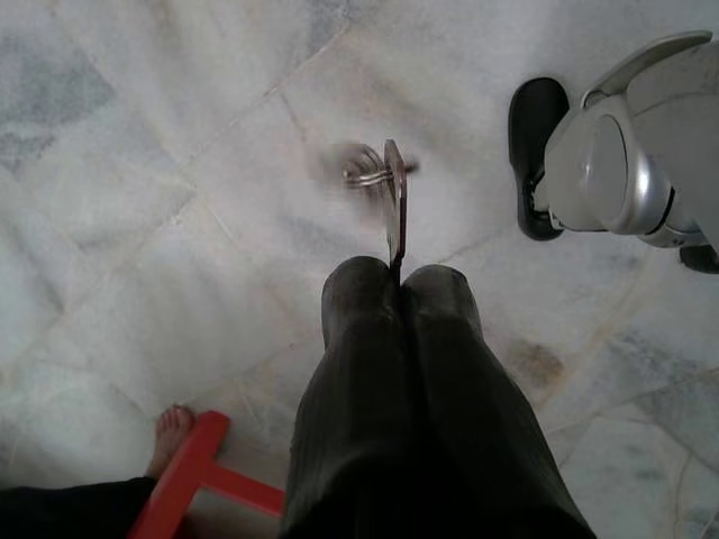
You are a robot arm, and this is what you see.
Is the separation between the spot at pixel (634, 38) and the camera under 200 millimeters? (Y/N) N
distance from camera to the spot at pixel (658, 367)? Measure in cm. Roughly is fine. about 65 centimeters
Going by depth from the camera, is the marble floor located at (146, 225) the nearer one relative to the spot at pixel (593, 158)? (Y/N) N
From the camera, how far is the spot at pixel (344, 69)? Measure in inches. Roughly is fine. about 24 inches
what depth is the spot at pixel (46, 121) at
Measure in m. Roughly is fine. about 0.73 meters
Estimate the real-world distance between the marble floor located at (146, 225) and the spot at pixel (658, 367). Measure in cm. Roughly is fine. about 81 centimeters
